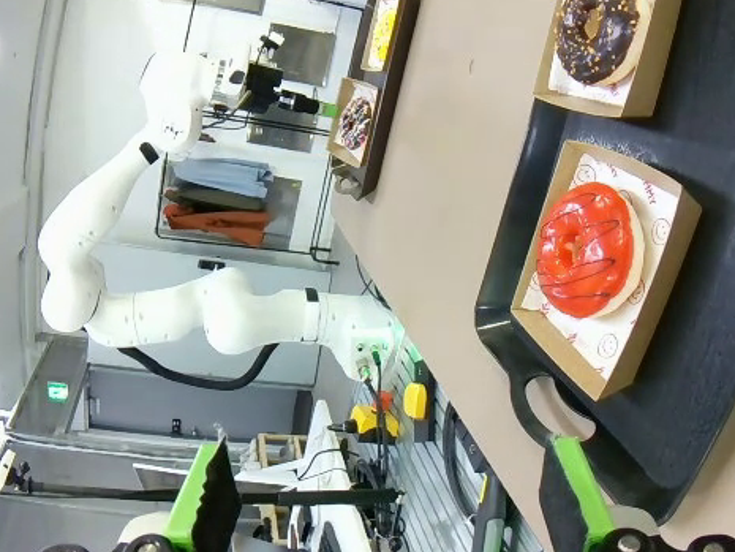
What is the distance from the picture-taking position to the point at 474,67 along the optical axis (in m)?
0.64

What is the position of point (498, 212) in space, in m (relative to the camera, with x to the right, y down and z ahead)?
(0.130, -0.063, 0.559)

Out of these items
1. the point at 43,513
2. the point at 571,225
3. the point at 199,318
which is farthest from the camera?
the point at 43,513

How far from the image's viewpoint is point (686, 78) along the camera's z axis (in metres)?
0.32

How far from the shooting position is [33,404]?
13.811 feet

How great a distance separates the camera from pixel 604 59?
14.31 inches

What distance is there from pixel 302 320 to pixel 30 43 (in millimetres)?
3645

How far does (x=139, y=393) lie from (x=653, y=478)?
16.661ft

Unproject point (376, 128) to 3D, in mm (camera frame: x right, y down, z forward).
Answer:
(15, -243, 926)

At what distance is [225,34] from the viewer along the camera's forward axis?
13.480 feet

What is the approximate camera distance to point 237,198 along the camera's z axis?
4409mm

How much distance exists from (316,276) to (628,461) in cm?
455.4

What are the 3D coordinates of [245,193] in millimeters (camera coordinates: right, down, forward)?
(-949, -643, 4375)

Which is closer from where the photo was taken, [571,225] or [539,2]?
[571,225]

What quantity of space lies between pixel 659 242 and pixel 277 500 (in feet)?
2.30

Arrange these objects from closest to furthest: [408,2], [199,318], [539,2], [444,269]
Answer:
1. [539,2]
2. [444,269]
3. [408,2]
4. [199,318]

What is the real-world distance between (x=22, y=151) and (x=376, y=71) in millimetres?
3784

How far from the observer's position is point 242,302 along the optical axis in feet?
3.61

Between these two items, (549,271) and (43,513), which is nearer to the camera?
(549,271)

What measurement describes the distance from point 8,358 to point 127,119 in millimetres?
2090

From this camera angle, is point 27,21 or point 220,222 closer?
point 27,21

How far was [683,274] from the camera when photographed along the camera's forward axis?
318 millimetres

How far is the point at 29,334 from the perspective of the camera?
4.33 m
